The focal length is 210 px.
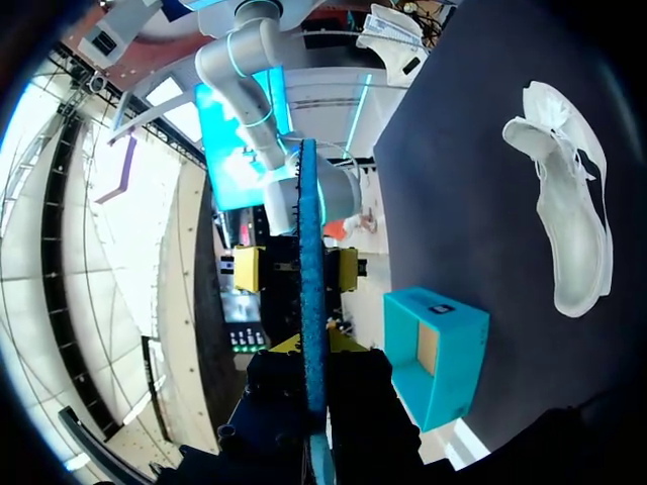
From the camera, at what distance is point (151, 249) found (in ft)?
13.025

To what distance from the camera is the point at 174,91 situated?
6.159ft

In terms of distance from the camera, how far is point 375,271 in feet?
13.500

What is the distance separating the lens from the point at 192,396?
4.244m

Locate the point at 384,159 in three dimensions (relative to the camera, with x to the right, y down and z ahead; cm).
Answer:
(27.9, -39.0, 85.7)

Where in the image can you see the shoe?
[571,223]

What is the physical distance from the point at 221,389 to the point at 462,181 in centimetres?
780.6

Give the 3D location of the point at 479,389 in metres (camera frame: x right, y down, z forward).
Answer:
(0.376, 0.337, 0.315)

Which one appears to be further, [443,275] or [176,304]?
[176,304]

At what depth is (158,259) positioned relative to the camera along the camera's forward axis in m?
4.206

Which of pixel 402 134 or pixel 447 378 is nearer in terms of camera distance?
pixel 447 378

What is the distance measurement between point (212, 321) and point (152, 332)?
2.076 metres

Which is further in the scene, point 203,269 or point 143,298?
point 203,269

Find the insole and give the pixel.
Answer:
(311, 254)

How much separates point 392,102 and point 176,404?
26.898ft

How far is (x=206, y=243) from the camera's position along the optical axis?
5.702 metres

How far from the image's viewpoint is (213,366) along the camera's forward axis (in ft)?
17.539

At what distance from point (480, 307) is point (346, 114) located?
14.101 ft

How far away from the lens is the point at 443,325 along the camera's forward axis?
1.133 feet
